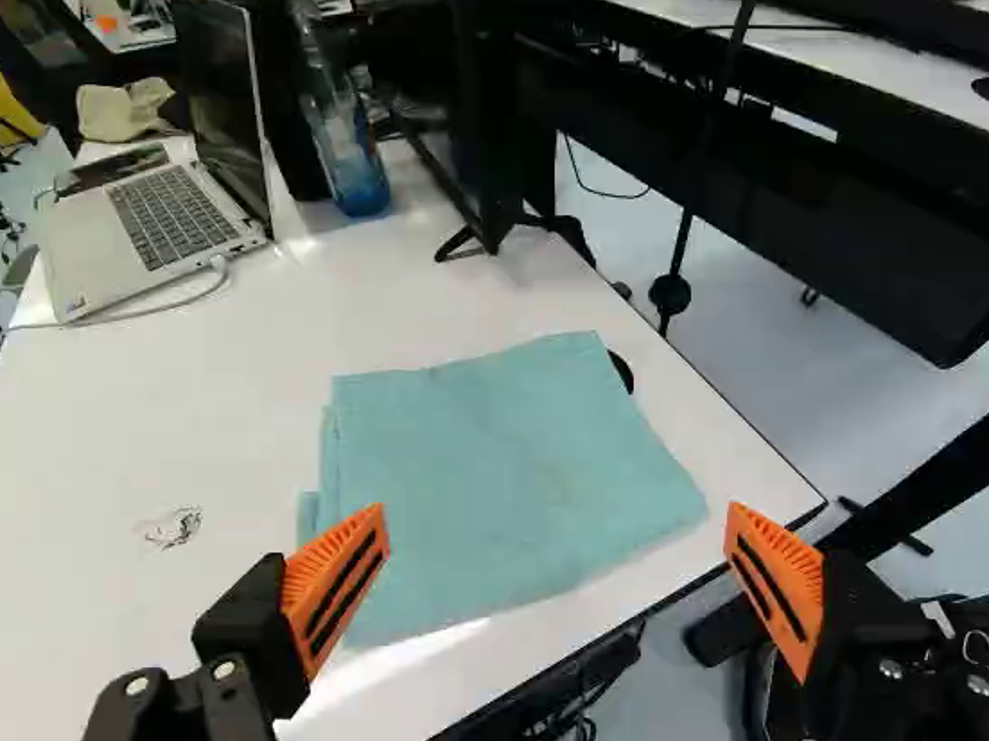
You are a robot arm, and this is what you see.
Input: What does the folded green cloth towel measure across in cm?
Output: 25.0
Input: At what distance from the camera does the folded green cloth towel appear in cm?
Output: 31.5
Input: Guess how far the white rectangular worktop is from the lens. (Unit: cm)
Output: 36.7
